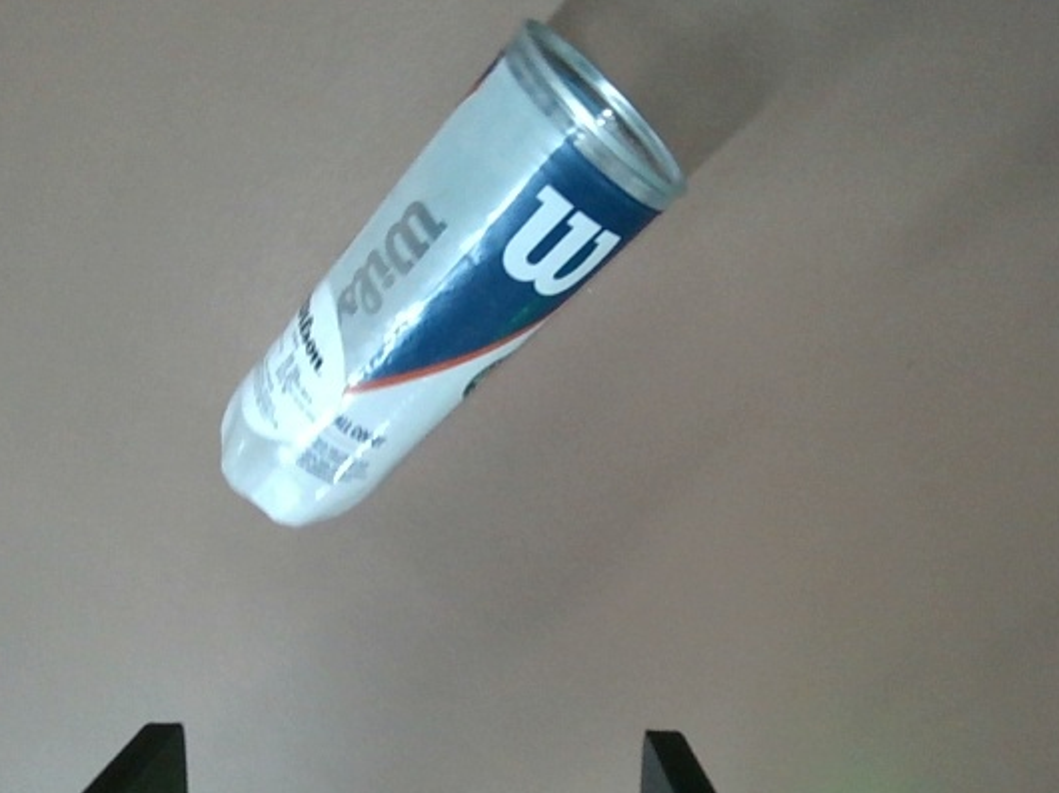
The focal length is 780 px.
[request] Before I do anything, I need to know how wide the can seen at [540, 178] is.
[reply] 0.068 metres
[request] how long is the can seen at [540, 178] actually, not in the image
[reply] 0.214 metres
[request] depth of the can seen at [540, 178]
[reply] 0.233 metres
